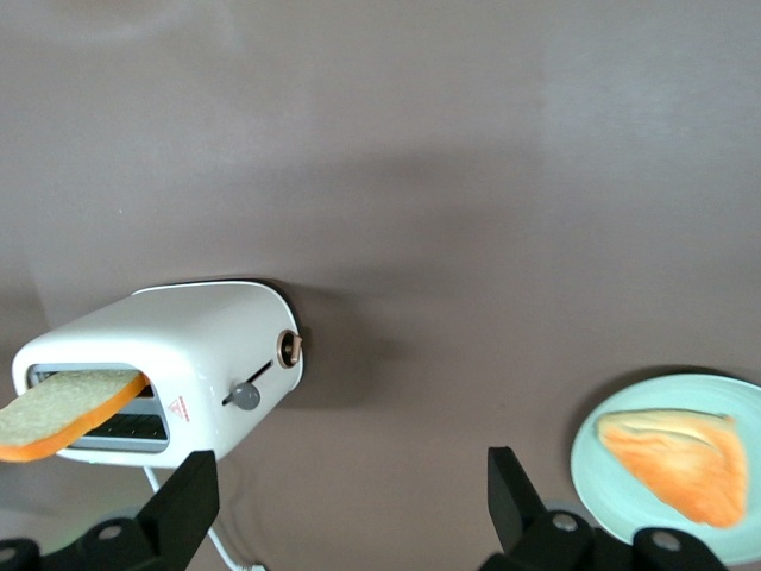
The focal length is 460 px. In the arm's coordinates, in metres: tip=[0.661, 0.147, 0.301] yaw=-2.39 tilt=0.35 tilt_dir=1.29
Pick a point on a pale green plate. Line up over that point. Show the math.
Pale green plate: pixel (622, 504)
Spot straight below the gripper: (470, 250)
Offset right in the image ≈ 0.159 m
Offset up in the image ≈ -0.250 m
Image right, in the arm's axes = (cos(yaw), sin(yaw)) = (cos(-2.39), sin(-2.39)) = (-0.731, -0.683)
Image up, in the arm's axes = (-sin(yaw), cos(yaw)) = (0.683, -0.731)
Move = offset right × image right + offset up × image up = 0.159 × (-0.731, -0.683) + (-0.250) × (0.683, -0.731) = (-0.287, 0.074) m
Target = tip + move = (0.661, 0.147) + (-0.287, 0.074) = (0.374, 0.221) m
Length of the move = √((-0.287)² + 0.074²) = 0.296 m
Already lined up (within 0.02 m)? 0.296 ≥ 0.02, so no
